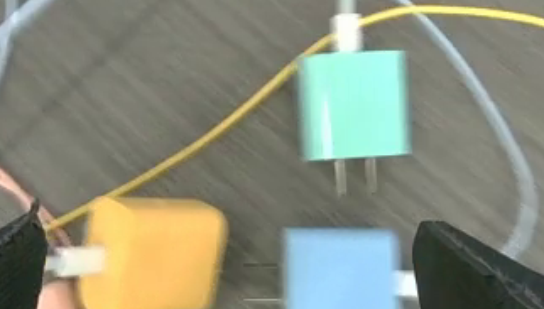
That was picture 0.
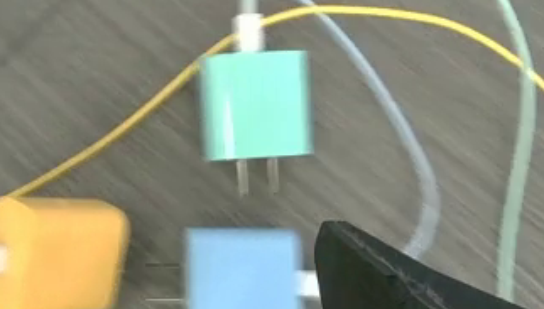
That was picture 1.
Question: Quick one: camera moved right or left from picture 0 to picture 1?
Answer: right

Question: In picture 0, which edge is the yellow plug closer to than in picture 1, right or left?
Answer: right

